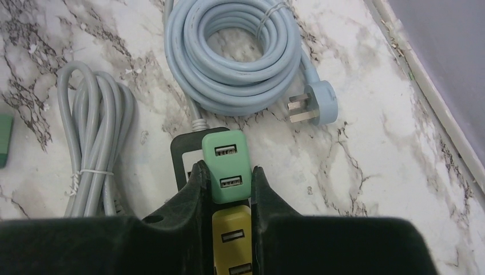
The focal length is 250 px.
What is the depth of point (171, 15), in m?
0.188
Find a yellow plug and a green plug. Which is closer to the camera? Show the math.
Yellow plug: at (233, 227), depth ≈ 4.1 cm
Green plug: at (225, 145), depth ≈ 14.1 cm
Depths: 4.1 < 14.1
Answer: yellow plug
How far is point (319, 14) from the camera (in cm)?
24.2
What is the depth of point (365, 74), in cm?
23.7
